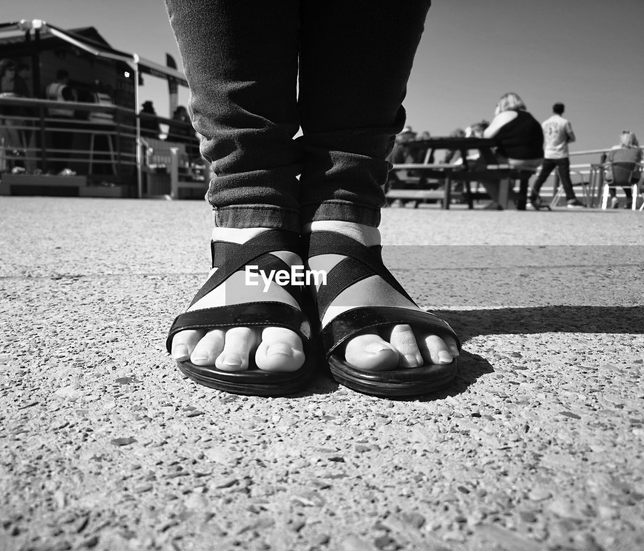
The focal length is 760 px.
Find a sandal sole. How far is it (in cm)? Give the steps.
Pixel: (250, 380)
Opposite edges: (181, 372), (309, 382)
Span in pixels = √((309 − 181)² + (382 − 372)²) = 128 px
Actual span ≈ 8.8 cm
Depth = focal length × actual span / span in pixels = 760 × 8.8 / 128 = 52.3 cm
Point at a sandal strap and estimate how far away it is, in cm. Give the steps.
Pixel: (244, 318)
Opposite edges: (173, 321), (306, 317)
Span in pixels = √((306 − 173)² + (321 − 317)²) = 133 px
Actual span ≈ 9.8 cm
Depth = focal length × actual span / span in pixels = 760 × 9.8 / 133 = 56.0 cm
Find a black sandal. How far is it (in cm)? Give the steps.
Pixel: (249, 317)
Opposite edges: (245, 393), (254, 238)
Span in pixels = √((254 − 245)² + (393 − 238)²) = 155 px
Actual span ≈ 11.5 cm
Depth = focal length × actual span / span in pixels = 760 × 11.5 / 155 = 56.4 cm
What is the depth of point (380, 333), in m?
0.55
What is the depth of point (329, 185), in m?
0.63
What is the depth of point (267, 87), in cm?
59.6
